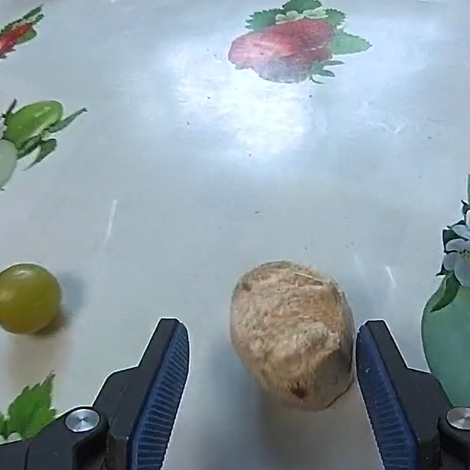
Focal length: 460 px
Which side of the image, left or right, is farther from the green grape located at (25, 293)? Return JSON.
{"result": "right"}
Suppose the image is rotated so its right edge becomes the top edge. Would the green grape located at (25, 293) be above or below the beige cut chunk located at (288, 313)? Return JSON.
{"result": "below"}
